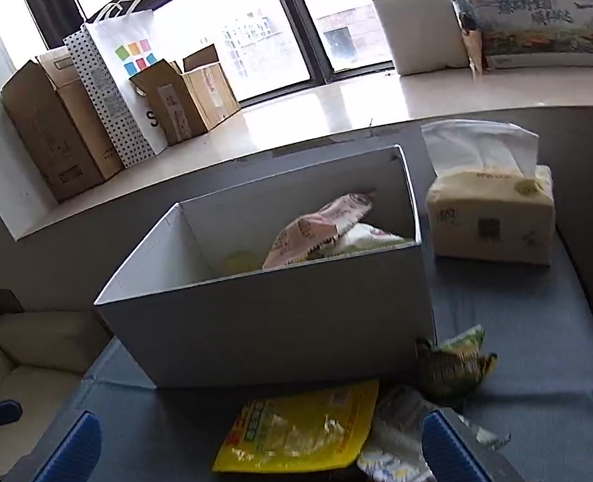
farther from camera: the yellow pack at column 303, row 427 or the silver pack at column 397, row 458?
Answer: The yellow pack.
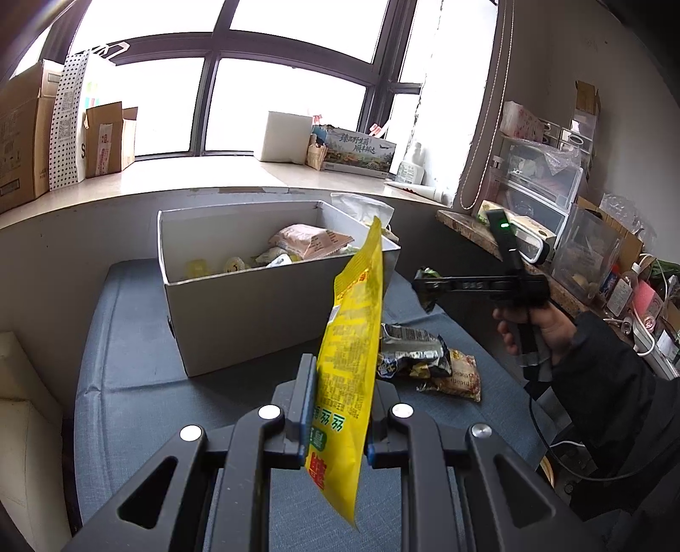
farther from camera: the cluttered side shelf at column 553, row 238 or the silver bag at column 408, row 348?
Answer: The cluttered side shelf.
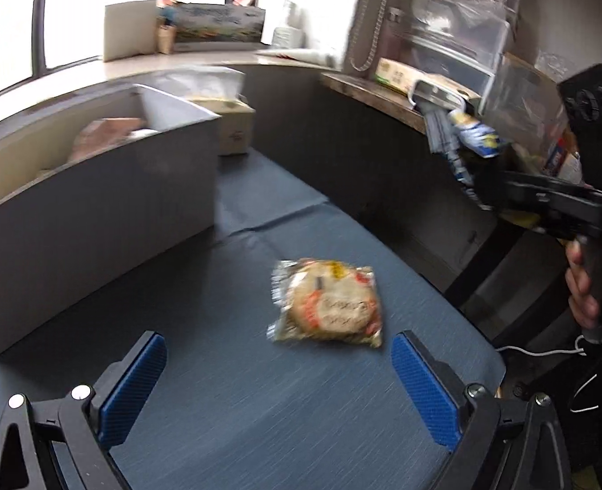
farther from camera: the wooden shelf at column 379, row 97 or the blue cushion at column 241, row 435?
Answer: The wooden shelf.
